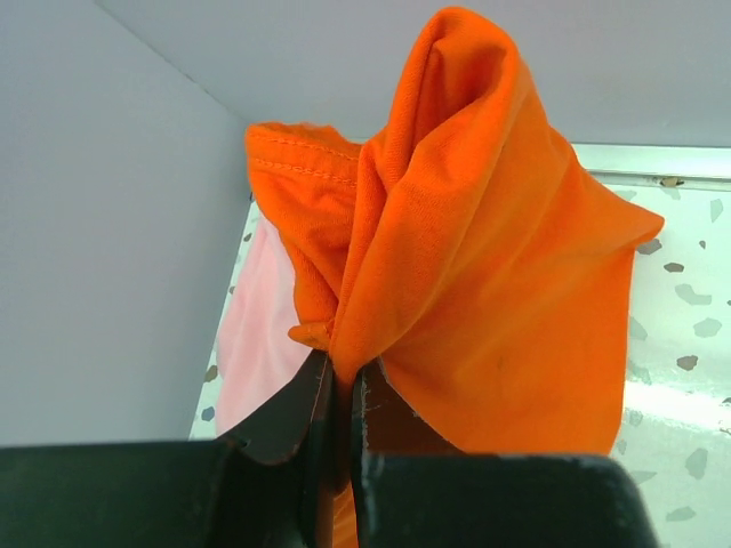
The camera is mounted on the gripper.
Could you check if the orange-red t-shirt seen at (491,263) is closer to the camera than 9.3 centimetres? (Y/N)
N.

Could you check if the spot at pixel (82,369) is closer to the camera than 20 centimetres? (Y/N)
N.

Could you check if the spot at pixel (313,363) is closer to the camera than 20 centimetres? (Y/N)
Y.

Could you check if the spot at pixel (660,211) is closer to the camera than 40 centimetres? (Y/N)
Y.

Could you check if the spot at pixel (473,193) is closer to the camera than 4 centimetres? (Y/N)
N.

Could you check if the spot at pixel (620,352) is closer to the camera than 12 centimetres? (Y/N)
N.

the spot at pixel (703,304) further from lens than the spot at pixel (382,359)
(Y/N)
Y.

